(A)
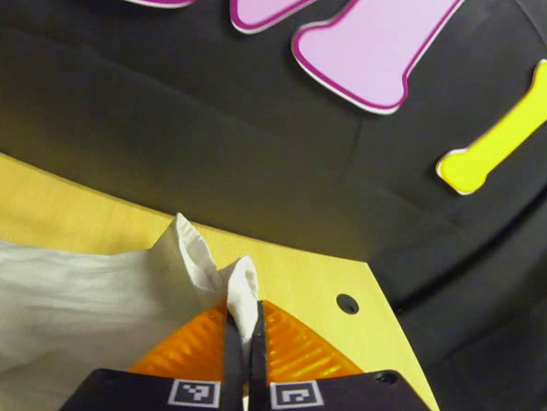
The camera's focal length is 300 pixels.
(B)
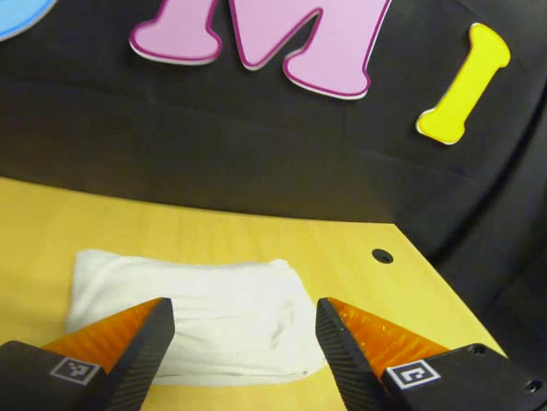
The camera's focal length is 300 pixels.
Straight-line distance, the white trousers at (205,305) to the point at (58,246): 25.5 cm.
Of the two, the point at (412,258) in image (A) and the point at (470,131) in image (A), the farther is the point at (412,258) in image (A).
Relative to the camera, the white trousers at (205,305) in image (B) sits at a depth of 36.0 cm.
